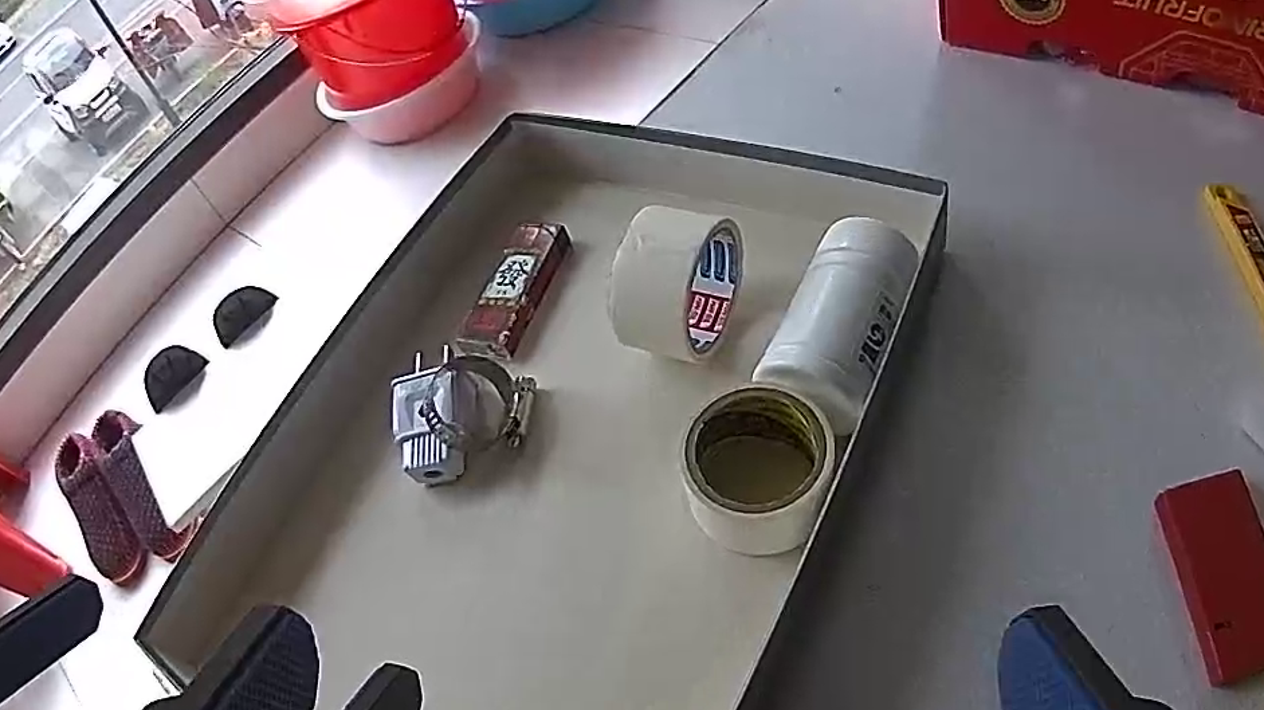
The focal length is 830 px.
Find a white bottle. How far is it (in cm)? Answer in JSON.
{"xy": [841, 301], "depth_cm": 26.2}
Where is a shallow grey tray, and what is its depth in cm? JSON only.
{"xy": [862, 448], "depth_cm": 25.8}
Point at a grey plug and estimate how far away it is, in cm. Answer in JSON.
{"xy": [422, 434], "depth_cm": 29.6}
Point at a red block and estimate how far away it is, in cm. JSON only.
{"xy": [1224, 576], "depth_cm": 21.0}
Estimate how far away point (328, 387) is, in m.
0.32
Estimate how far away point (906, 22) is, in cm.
41.4
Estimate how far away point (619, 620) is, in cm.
25.8
